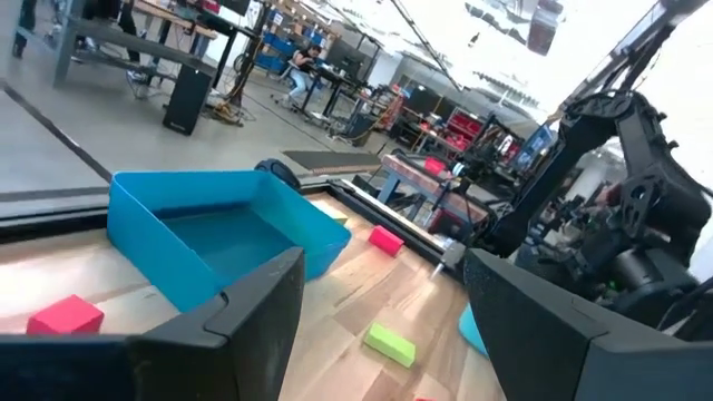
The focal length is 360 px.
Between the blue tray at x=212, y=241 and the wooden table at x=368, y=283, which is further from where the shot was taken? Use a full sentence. Of the wooden table at x=368, y=283 and the blue tray at x=212, y=241, the one farther from the camera is the wooden table.
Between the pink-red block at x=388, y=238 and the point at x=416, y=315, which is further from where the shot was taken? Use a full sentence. Of the point at x=416, y=315 and the pink-red block at x=388, y=238, the one farther from the camera is the pink-red block at x=388, y=238.
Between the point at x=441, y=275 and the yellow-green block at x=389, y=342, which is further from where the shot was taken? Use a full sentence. Of the yellow-green block at x=389, y=342 and the point at x=441, y=275, the one farther from the camera is the point at x=441, y=275.
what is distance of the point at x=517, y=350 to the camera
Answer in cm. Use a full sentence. Seen from the camera, the point at x=517, y=350 lies at a depth of 7.9 cm.
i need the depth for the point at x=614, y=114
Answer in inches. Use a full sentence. The distance from the camera to the point at x=614, y=114 is 22.7 in.
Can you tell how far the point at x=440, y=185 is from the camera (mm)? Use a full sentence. The point at x=440, y=185 is at a depth of 1816 mm.
